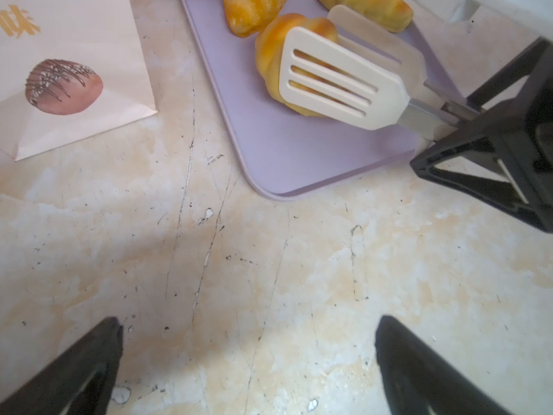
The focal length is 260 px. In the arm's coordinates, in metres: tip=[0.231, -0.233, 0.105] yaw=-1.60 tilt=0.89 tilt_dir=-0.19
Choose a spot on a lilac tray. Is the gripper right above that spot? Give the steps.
Lilac tray: pixel (293, 163)
Going straight down, the gripper lands at: (219, 321)
Error right in the picture ≈ 0.061 m
Error up in the picture ≈ 0.117 m
Picture right, in the arm's axes = (cos(yaw), sin(yaw)) = (cos(-1.60), sin(-1.60)) = (-0.029, -1.000)
Picture up, in the arm's axes = (-sin(yaw), cos(yaw)) = (1.000, -0.029)
Move = error right × picture right + error up × picture up = 0.061 × (-0.029, -1.000) + 0.117 × (1.000, -0.029) = (0.115, -0.064) m
Goal = tip + move = (0.231, -0.233) + (0.115, -0.064) = (0.346, -0.297) m
Length of the move = √(0.115² + (-0.064)²) = 0.132 m
Lined up (within 0.02 m)? 0.132 ≥ 0.02, so no
